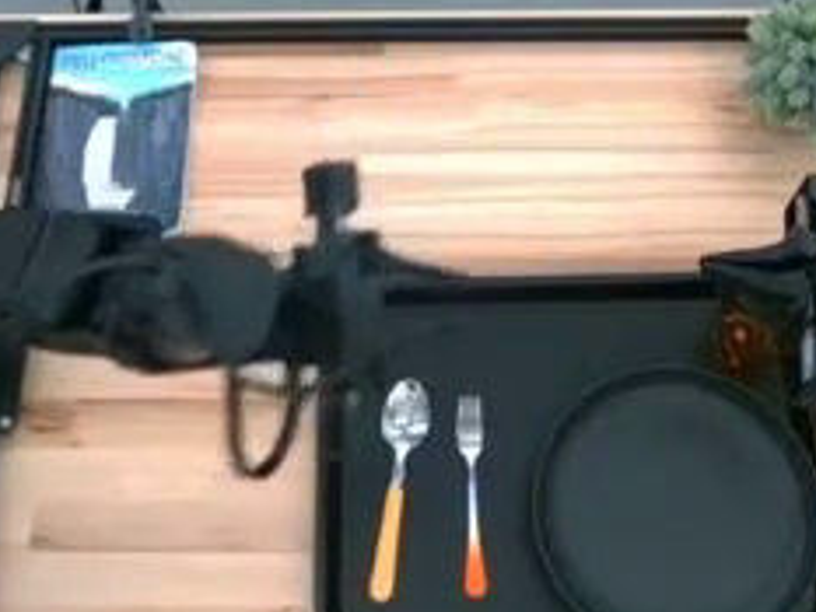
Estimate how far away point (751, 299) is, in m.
0.850
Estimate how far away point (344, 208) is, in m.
0.656
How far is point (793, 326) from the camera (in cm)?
83.8
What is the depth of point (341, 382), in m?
0.678
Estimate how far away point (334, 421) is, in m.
0.656
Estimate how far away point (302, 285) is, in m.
0.621
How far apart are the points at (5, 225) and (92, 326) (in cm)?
7.9
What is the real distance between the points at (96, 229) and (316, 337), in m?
0.135
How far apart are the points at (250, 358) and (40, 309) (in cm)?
12.0
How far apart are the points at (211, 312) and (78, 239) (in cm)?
10.6
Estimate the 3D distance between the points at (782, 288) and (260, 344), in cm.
40.2
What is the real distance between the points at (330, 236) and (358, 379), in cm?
8.8
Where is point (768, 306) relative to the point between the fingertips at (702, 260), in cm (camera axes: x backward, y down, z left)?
0.0, 3.5, -5.1
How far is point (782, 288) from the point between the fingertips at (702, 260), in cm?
6.3
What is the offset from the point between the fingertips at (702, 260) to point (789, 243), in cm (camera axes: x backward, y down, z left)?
0.9, -1.4, -6.4
